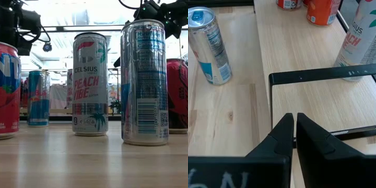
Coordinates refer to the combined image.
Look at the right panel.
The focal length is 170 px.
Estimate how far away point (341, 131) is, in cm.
24.8
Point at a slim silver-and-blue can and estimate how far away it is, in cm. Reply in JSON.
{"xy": [209, 44], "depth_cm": 26.0}
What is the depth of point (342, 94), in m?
0.28
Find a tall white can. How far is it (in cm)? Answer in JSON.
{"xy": [370, 31], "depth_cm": 21.6}
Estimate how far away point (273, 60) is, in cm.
32.2
